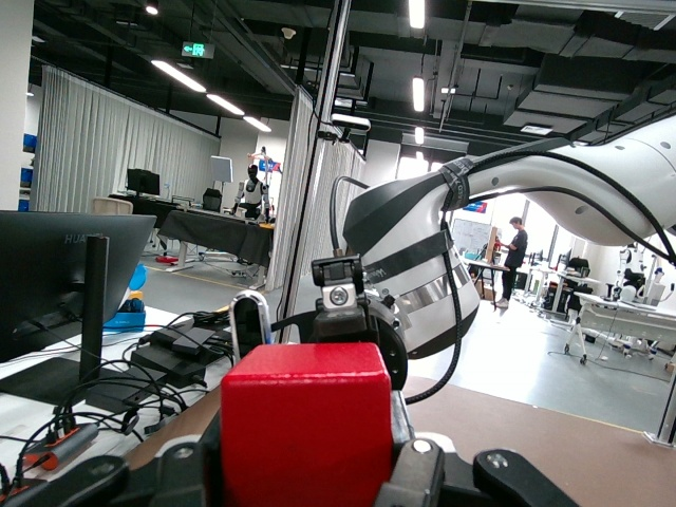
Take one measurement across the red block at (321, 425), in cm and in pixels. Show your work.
Actual span ~ 4.8 cm
Edge pixels: (222, 425), (390, 425)
Apparent span = 390 - 222 = 168 px
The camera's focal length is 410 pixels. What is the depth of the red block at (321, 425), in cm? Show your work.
Distance = focal length * actual span / apparent span = 410 * 4.8 / 168 = 11.7 cm
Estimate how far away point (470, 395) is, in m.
1.271
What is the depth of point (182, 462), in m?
0.110
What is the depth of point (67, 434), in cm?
68.9
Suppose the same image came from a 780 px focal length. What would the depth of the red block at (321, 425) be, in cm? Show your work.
Distance = focal length * actual span / apparent span = 780 * 4.8 / 168 = 22.3 cm
